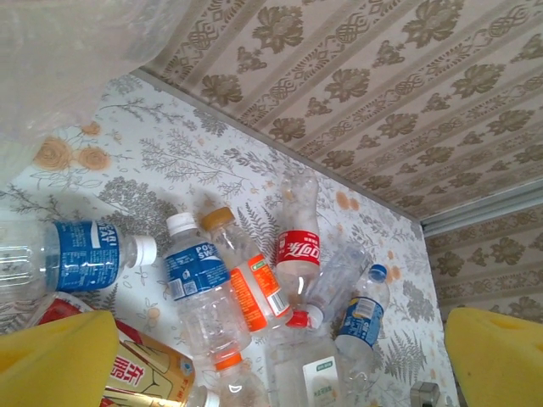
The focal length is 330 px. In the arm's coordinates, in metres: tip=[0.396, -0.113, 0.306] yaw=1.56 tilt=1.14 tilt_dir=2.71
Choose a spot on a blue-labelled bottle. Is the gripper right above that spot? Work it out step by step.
Blue-labelled bottle: pixel (198, 288)
Where the gripper would land: (58, 372)
Error right in the image ≈ 0.095 m
Error up in the image ≈ 0.078 m
Image right, in the arm's axes = (cos(yaw), sin(yaw)) = (cos(1.56), sin(1.56)) = (0.011, 1.000)
Image up, in the arm's axes = (-sin(yaw), cos(yaw)) = (-1.000, 0.011)
Move = error right × image right + error up × image up = 0.095 × (0.011, 1.000) + 0.078 × (-1.000, 0.011) = (-0.077, 0.096) m
New position = tip + move = (0.396, -0.113) + (-0.077, 0.096) = (0.319, -0.017) m
Length of the move = √((-0.077)² + 0.096²) = 0.123 m
Lined up (within 0.02 m)? 0.123 ≥ 0.02, so no
